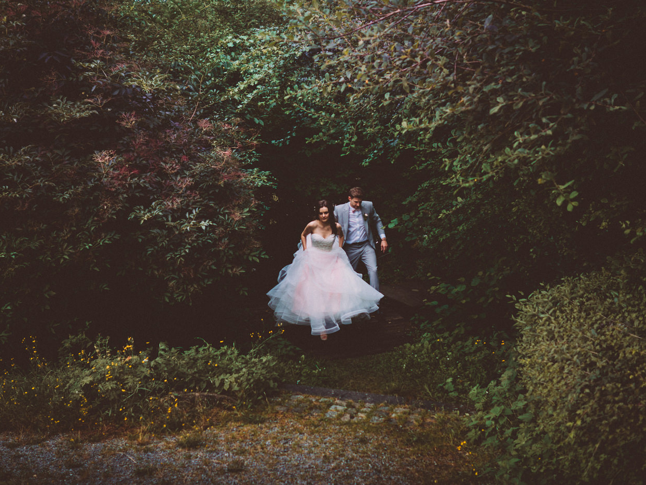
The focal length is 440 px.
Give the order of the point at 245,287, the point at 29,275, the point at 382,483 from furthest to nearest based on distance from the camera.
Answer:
the point at 245,287 → the point at 29,275 → the point at 382,483

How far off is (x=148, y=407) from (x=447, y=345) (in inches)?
145

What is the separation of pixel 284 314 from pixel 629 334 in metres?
4.39

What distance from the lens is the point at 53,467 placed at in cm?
343

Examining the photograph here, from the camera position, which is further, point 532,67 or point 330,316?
point 330,316

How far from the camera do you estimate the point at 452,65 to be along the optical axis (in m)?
2.97

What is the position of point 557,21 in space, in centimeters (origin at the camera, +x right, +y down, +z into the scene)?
(123, -116, 228)

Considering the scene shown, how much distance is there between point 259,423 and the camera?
163 inches

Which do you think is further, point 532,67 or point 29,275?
point 29,275

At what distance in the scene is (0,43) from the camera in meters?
4.93

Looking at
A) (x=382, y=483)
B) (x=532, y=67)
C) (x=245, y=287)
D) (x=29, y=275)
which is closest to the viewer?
(x=532, y=67)

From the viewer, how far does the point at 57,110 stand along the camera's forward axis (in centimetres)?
478

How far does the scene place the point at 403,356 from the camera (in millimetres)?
5919

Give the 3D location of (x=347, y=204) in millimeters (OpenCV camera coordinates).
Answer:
(418, -624, 7342)

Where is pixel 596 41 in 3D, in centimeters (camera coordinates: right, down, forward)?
(157, -115, 249)

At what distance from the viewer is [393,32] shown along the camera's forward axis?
2977 mm

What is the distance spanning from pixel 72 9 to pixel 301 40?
10.8 feet

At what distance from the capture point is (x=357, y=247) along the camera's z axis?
747 centimetres

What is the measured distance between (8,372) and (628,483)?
5.76 m

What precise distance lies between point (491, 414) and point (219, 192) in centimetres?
378

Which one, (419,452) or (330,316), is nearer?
(419,452)

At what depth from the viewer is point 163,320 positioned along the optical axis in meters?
5.52

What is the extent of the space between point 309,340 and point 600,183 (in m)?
4.39
